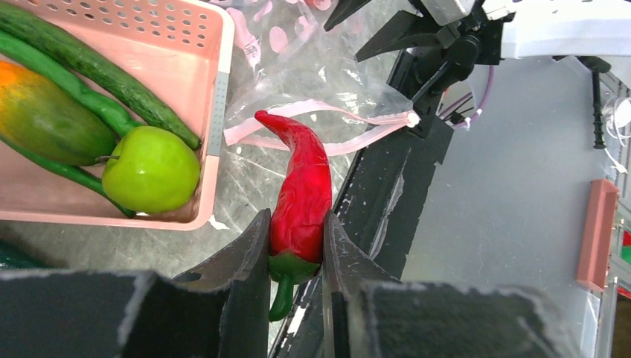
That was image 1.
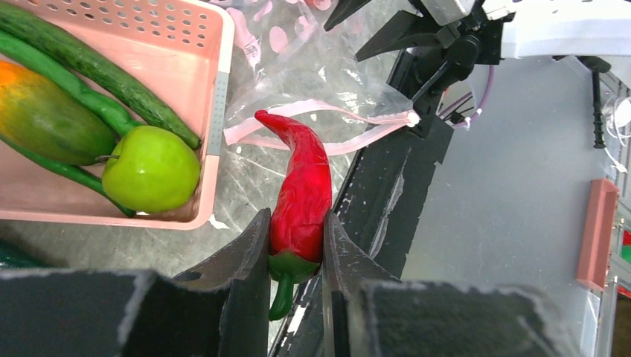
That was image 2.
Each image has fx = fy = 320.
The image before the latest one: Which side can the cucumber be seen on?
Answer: Left
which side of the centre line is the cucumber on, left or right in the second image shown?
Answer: Left
